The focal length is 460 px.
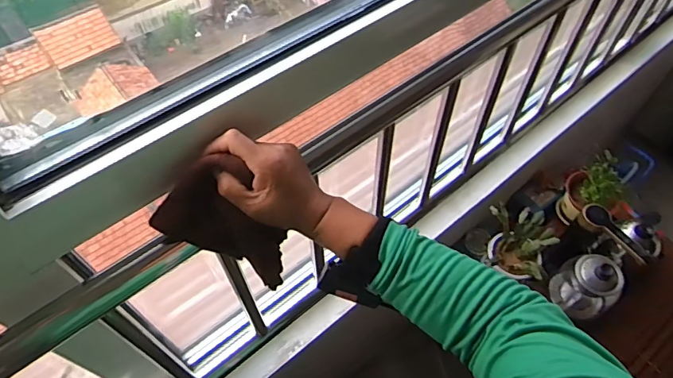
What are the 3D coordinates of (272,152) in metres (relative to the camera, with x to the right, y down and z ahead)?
(-0.061, -0.035, 0.437)

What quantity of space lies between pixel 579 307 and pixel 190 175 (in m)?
0.991

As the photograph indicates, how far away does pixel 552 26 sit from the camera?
2.524 ft

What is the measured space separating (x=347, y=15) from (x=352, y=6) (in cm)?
1.4

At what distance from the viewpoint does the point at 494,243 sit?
108.6 cm

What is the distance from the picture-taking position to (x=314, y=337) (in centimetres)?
89.8

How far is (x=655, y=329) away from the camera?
3.640 feet

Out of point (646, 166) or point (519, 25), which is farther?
point (646, 166)

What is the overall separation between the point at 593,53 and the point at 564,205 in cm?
38.2

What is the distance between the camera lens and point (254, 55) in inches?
19.58

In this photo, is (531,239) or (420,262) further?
(531,239)

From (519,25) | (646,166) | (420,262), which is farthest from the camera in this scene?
(646,166)

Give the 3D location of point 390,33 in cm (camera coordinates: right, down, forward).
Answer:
(12.5, -35.5, 104.7)

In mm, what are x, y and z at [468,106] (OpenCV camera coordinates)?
(292, -185, 1018)

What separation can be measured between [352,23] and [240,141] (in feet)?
0.626

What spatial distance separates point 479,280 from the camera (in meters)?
0.439

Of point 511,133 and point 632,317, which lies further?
point 632,317

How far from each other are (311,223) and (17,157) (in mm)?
263

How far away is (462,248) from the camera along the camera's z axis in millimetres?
1190

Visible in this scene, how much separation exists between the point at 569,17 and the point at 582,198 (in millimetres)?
464

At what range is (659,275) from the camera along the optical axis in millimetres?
1109

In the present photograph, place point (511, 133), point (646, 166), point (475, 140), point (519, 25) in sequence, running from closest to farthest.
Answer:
1. point (519, 25)
2. point (475, 140)
3. point (511, 133)
4. point (646, 166)

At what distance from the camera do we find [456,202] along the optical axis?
3.525ft
